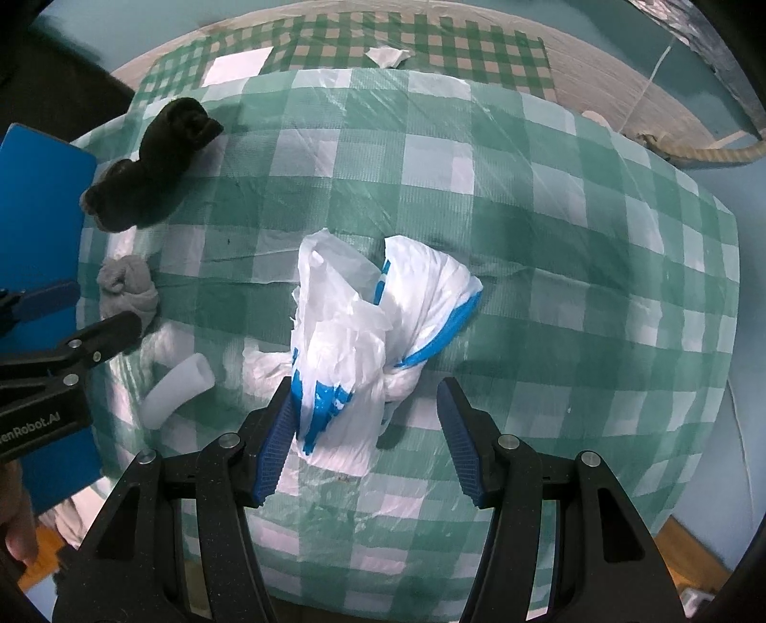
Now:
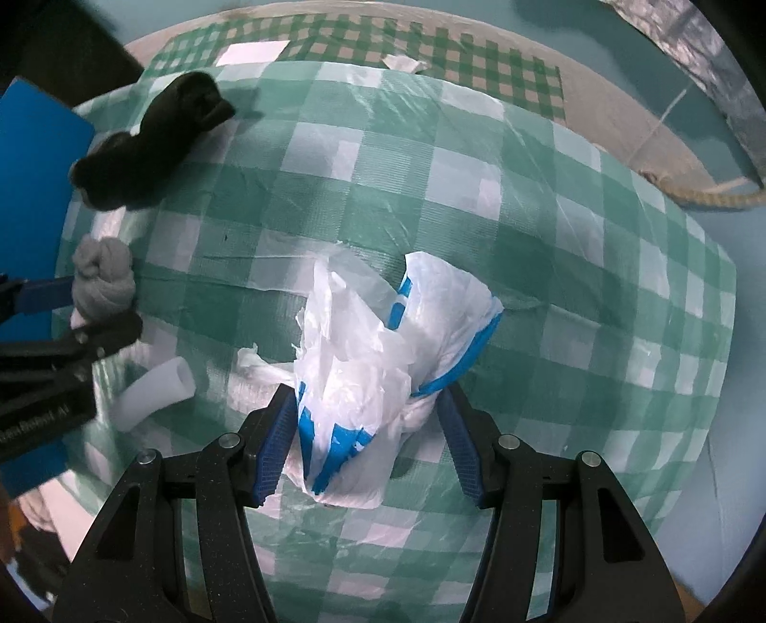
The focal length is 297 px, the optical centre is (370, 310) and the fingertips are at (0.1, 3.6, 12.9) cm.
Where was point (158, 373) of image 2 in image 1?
[180, 370]
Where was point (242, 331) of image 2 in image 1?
[250, 322]
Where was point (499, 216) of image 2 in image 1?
[473, 190]
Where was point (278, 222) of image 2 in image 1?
[273, 221]
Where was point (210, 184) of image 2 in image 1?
[210, 195]
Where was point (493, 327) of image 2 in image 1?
[472, 303]
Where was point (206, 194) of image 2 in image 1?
[207, 204]
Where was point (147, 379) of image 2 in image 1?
[170, 377]
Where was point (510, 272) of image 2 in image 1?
[489, 241]
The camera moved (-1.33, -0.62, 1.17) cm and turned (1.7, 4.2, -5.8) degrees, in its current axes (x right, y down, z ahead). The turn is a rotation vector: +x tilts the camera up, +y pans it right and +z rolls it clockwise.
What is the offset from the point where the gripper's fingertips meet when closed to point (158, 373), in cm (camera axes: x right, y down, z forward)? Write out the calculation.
Match in image 1: (180, 370)
Lens distortion: too large to triangulate
Depth by eye ≈ 11.7 cm
Right of the camera ≈ -10.5 cm
Down from the camera ≈ 3.1 cm
Offset = (right, down, depth) - fingertips = (-10.5, 3.1, 11.7) - (0.1, 3.6, 12.9) = (-10.6, -0.5, -1.2) cm
Between the fingers? no
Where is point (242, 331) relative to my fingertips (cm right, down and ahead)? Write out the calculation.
Match in image 1: (250, 322)
Lens distortion: small
With the camera's turn undone = (250, 322) rotated by (-1.7, -4.2, 5.8) degrees = (223, 318)
Disparity in x = 223 - 242 = -19 px
Pixels from centre = 223 - 370 = -147 px
Depth = (focal length × move right - pixels from centre × move ahead) / disparity = (297 × (-1.33) - (-147) × 1.17) / (-19) = (-395.01 - (-171.99)) / (-19) = -223.02 / (-19) = 11.7 cm
Right of the camera ≈ -5.5 cm
Down from the camera ≈ 0.9 cm
Offset = (right, down, depth) - fingertips = (-5.5, 0.9, 11.7) - (0.1, 3.6, 12.9) = (-5.6, -2.7, -1.2) cm
Between the fingers? no
